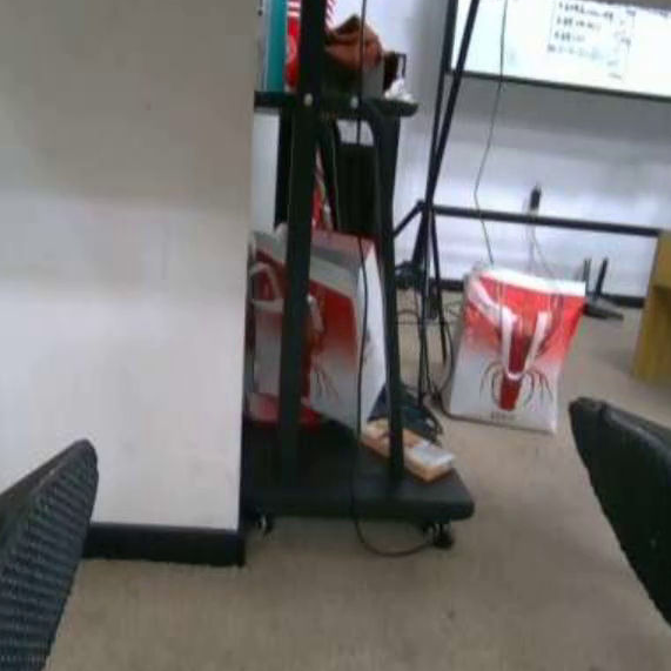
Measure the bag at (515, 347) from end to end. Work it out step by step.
True size ~ 27.7 cm
Endpoints: (453, 336), (564, 357)
Apparent size = sqrt((564 - 453)**2 + (357 - 336)**2) = 113 px
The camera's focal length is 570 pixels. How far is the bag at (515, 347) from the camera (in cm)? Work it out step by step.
Depth = focal length * true size / apparent size = 570 * 27.7 / 113 = 139.7 cm
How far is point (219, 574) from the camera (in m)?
0.92
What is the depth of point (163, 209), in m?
0.79
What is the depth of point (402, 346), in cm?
197.0
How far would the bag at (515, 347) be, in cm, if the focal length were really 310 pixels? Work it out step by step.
Depth = focal length * true size / apparent size = 310 * 27.7 / 113 = 76.0 cm
